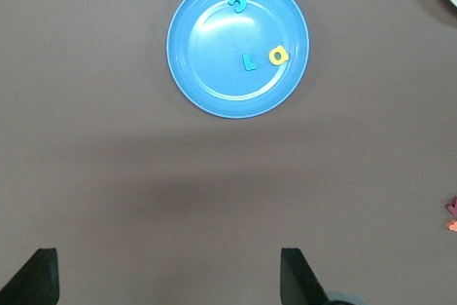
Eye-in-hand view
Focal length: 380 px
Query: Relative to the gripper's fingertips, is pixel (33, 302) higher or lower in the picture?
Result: Lower.
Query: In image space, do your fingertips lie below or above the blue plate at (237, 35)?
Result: Below.
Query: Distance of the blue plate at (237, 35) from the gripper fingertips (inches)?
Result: 16.4 in.
